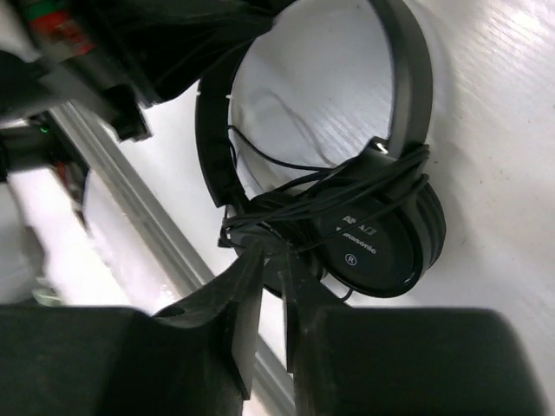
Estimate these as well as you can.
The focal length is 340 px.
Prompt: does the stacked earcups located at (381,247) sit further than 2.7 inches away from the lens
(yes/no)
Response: Yes.

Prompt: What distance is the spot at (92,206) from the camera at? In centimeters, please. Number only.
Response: 46.1

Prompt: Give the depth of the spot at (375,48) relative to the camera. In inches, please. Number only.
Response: 6.5

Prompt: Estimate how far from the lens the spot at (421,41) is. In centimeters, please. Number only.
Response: 14.0

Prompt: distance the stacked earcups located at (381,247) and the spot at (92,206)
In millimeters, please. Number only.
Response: 437

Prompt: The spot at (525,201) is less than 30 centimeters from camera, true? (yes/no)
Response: Yes.

